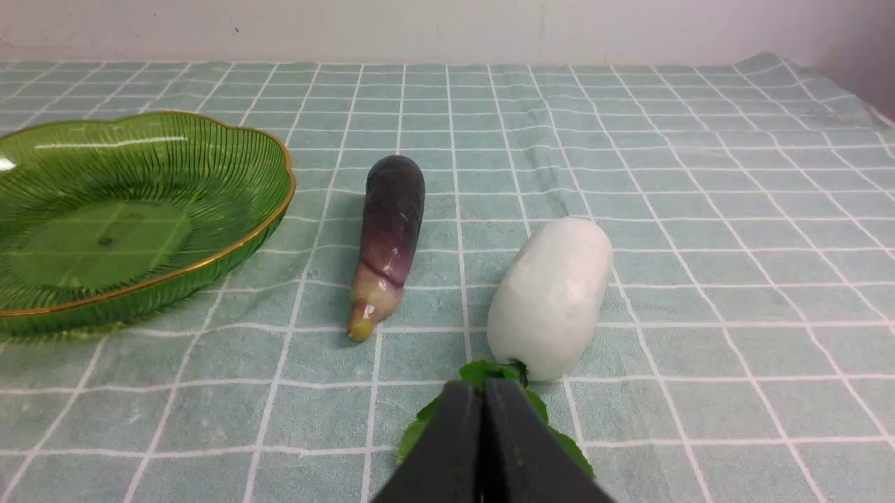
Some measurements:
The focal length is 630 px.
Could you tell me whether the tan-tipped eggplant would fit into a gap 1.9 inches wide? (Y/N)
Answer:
Y
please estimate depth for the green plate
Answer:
~17.4 inches
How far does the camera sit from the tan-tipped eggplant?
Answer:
~14.6 inches
